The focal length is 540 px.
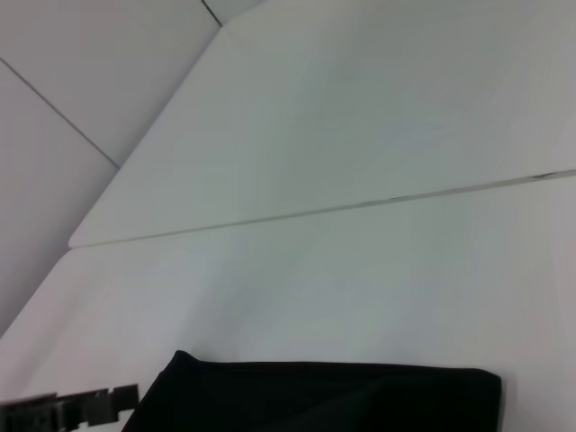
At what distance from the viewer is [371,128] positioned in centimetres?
54.1

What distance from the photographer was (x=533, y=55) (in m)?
0.464

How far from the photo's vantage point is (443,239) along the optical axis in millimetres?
385

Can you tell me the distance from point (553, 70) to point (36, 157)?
0.740m

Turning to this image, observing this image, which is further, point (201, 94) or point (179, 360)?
point (201, 94)

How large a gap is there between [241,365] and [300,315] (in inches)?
2.30

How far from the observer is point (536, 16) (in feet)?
1.635

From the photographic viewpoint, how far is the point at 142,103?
0.992 metres

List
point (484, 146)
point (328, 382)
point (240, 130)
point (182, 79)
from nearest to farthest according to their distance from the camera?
point (328, 382)
point (484, 146)
point (240, 130)
point (182, 79)

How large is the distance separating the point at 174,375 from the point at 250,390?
90 mm

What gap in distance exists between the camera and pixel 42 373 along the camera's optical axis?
605mm

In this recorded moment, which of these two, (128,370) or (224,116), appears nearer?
(128,370)

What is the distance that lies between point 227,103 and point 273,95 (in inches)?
4.40

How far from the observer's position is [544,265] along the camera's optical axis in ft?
1.062

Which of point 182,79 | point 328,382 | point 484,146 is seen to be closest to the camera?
point 328,382

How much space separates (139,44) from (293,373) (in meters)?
0.789

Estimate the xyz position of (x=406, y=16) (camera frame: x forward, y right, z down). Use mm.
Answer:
(661, 136, -242)

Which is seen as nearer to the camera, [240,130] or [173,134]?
[240,130]

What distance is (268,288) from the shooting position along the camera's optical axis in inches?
18.33

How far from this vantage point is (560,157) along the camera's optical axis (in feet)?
1.221

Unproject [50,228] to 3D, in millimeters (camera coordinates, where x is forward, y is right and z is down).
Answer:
(873, -385, 17)

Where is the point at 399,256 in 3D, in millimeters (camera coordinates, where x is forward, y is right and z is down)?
(399, 78, 28)

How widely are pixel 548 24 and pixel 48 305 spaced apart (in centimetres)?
66.2
